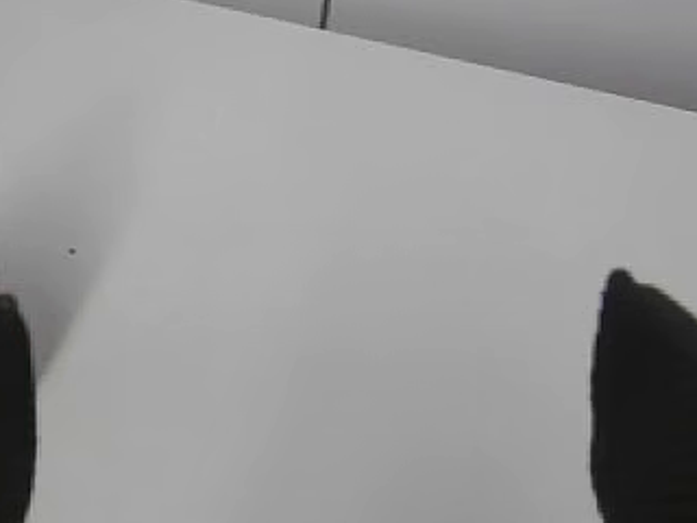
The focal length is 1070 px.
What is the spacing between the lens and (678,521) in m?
0.101

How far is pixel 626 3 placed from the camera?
2.040ft

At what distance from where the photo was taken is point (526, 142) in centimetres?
57.1

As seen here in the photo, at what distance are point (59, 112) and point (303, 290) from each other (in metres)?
0.165

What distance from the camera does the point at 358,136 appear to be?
0.556 metres

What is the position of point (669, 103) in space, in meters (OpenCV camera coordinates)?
(0.201, -0.099, 0.669)

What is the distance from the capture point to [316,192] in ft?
1.707

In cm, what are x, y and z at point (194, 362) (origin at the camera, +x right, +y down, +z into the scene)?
(-6.2, 4.1, 44.1)

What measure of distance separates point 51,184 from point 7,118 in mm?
53

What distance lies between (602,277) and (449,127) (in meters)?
0.120

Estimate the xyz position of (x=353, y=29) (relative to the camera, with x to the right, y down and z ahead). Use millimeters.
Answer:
(4, -146, 664)

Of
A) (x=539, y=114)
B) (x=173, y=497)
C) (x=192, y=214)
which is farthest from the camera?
(x=539, y=114)

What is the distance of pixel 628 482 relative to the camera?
113 mm

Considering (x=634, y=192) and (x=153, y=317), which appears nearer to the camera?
(x=153, y=317)

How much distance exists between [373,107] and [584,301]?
0.159 metres

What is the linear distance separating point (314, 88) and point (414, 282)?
5.71 inches

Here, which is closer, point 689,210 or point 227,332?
point 227,332

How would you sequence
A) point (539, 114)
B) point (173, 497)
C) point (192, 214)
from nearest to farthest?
point (173, 497), point (192, 214), point (539, 114)

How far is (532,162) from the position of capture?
56.2 cm

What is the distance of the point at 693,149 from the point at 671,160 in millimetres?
20

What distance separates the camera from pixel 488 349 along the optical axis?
0.469 m

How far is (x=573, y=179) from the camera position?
0.555 m
